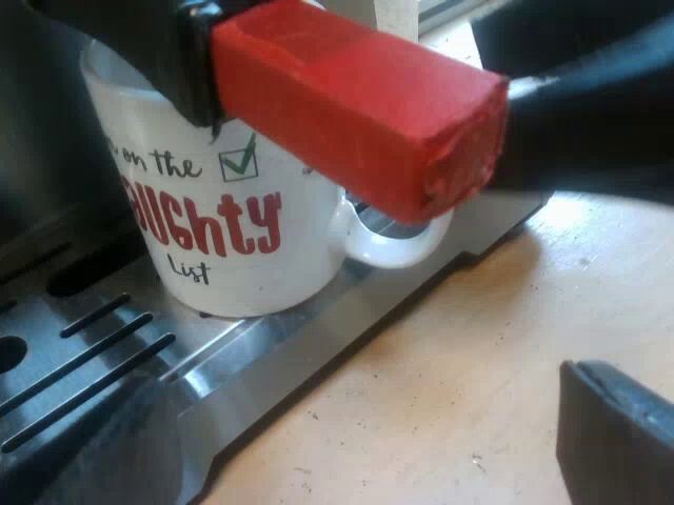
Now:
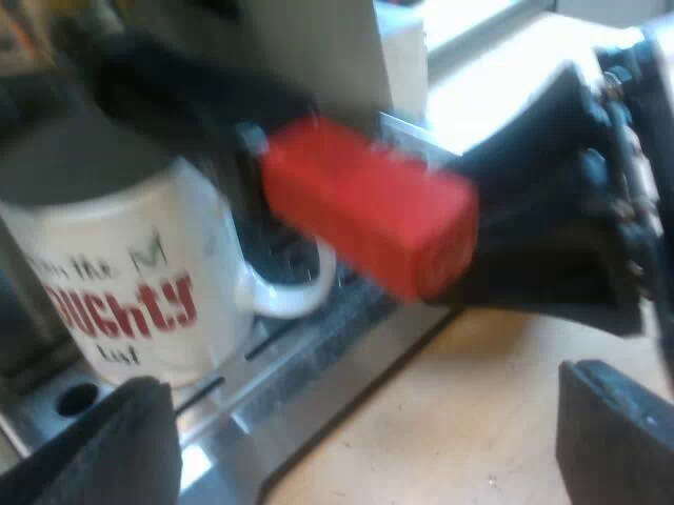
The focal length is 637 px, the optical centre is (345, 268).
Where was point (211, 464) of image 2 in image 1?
hidden
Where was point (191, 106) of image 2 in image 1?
out of view
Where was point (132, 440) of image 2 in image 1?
on the gripper
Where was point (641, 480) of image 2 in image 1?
on the gripper
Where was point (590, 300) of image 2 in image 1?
moved
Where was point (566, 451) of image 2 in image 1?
on the gripper
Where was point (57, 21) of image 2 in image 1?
out of view
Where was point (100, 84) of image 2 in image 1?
out of view
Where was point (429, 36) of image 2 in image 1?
out of view
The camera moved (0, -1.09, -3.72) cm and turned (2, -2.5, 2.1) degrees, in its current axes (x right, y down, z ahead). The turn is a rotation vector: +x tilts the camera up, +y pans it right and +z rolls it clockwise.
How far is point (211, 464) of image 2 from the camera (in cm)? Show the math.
Same point in image 1: hidden, so can't triangulate
Depth ~ 24.9 cm
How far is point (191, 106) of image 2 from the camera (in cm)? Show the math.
Same point in image 1: out of view, so can't triangulate
Depth ~ 15.0 cm
